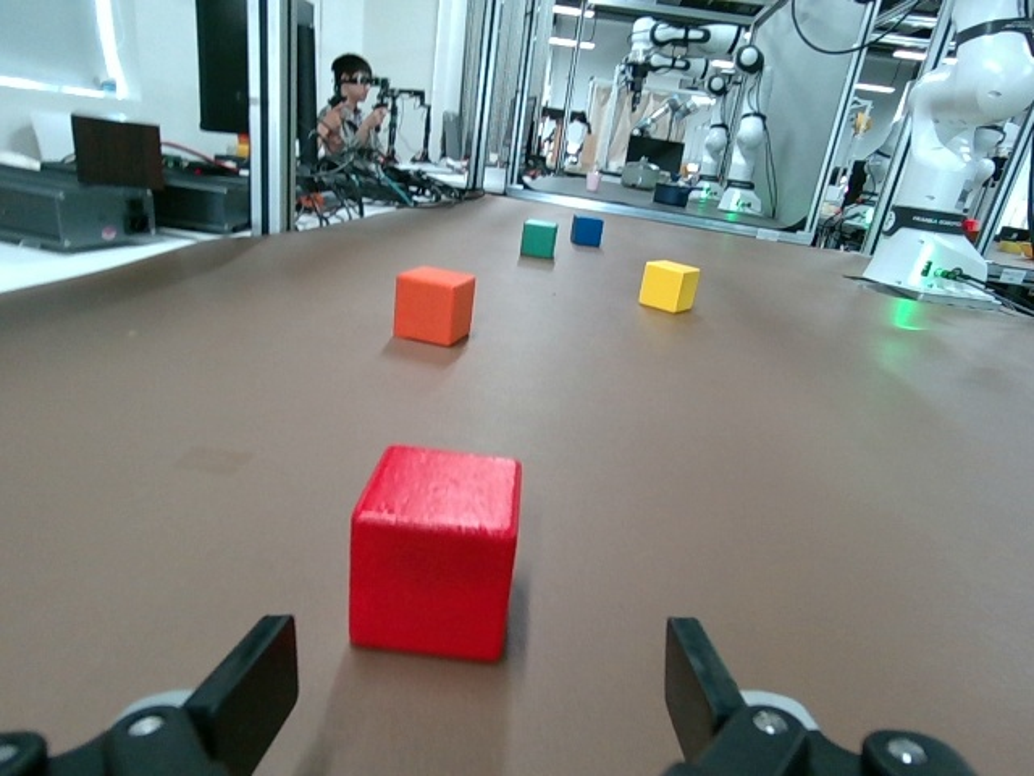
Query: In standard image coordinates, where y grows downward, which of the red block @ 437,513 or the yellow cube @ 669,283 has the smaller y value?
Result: The yellow cube
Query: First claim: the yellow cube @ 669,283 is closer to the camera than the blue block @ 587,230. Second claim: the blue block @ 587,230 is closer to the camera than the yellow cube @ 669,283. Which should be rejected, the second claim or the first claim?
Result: The second claim
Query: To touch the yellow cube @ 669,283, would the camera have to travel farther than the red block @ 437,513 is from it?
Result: Yes
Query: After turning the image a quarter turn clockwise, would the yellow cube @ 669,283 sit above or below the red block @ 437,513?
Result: Below
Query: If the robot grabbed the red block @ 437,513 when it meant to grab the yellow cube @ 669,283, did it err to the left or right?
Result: Left
